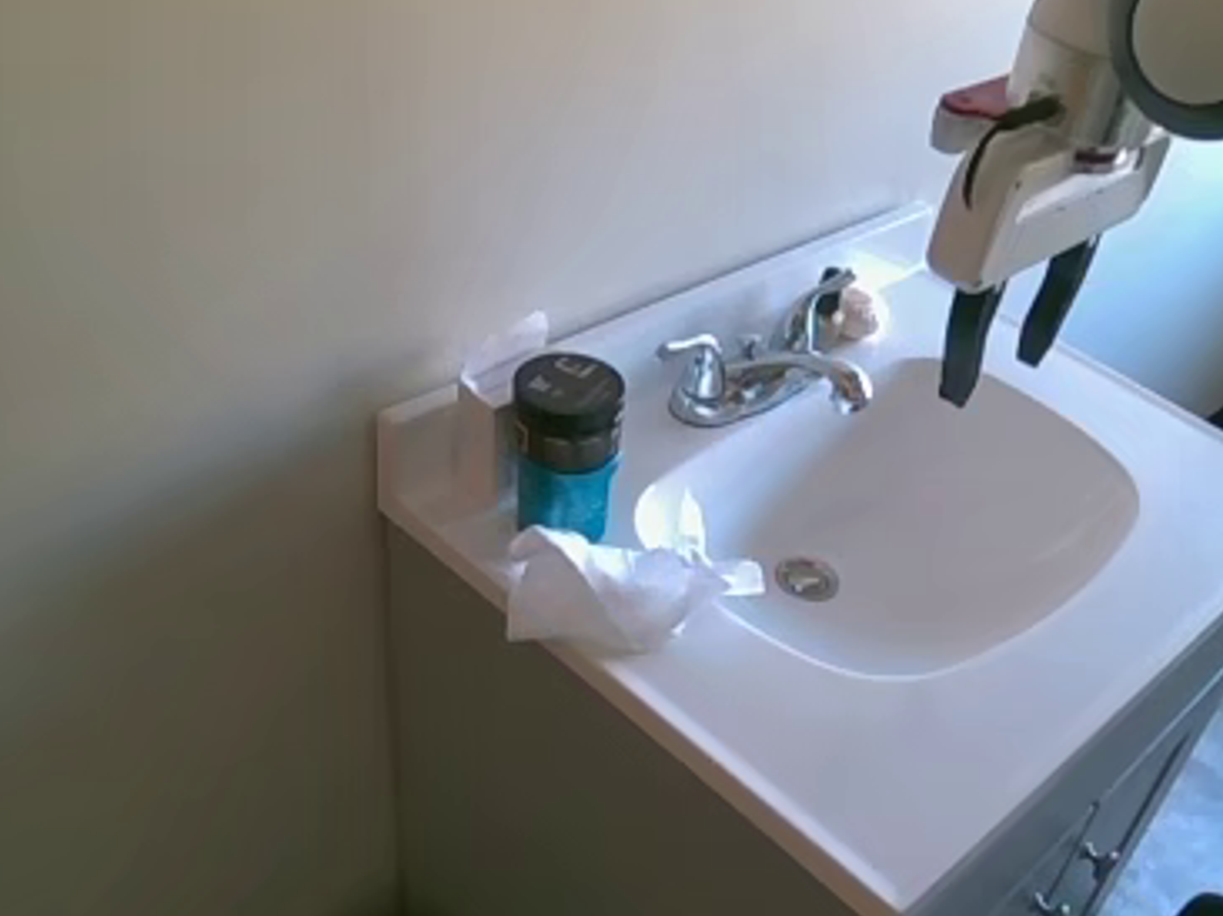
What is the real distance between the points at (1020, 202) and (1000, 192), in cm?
2.3
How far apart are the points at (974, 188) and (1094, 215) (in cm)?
12.9
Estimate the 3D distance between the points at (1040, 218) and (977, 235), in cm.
5.6
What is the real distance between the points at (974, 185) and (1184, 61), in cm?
14.1
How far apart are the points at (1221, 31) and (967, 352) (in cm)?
26.5
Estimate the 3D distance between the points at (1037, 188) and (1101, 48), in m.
0.076
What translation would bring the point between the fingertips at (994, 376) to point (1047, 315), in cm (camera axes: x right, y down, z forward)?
3.5, -3.9, 0.1
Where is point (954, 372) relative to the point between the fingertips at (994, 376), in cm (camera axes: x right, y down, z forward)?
-3.4, 0.5, -4.1
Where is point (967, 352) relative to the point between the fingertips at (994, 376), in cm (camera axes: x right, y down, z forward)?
-2.9, -0.4, -5.9
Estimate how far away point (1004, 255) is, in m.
0.739
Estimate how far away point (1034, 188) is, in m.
0.722
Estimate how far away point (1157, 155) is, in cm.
81.1
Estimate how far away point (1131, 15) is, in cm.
59.1
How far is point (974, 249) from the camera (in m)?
0.719
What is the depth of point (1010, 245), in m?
0.739
